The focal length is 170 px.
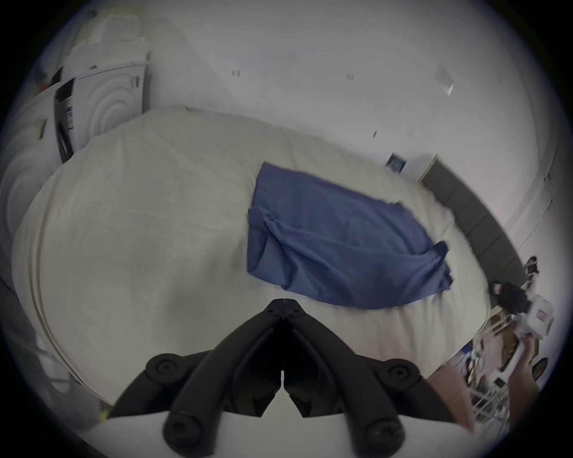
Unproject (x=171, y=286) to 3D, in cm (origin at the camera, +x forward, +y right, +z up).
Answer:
(17.3, -14.4, -7.1)

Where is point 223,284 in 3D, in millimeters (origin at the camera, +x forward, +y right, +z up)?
(202, -81, -71)

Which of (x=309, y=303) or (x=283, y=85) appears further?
(x=283, y=85)

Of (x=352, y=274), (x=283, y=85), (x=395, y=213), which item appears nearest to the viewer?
(x=352, y=274)

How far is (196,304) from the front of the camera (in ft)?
0.565

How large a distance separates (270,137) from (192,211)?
481mm

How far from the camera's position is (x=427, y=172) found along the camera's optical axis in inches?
40.23

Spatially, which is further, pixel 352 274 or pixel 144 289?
pixel 352 274

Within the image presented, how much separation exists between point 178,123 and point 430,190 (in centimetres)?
160.0

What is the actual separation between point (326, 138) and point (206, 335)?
3.825 ft

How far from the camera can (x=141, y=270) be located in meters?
0.166

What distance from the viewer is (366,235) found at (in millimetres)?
369

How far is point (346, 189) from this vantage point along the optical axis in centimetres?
48.6

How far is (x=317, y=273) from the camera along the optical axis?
0.254 m

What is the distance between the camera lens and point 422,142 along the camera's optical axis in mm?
942

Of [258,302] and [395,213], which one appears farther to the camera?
[395,213]

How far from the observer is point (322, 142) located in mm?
818

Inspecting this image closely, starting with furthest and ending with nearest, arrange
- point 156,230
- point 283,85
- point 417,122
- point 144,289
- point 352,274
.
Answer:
1. point 417,122
2. point 283,85
3. point 352,274
4. point 156,230
5. point 144,289

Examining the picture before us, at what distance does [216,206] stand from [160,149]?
27.4cm

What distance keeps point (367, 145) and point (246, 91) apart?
0.879 metres

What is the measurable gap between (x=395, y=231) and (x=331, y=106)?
2.848ft

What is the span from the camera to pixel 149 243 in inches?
7.61

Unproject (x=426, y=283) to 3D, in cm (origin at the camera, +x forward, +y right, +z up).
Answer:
(32.5, 35.9, -13.8)
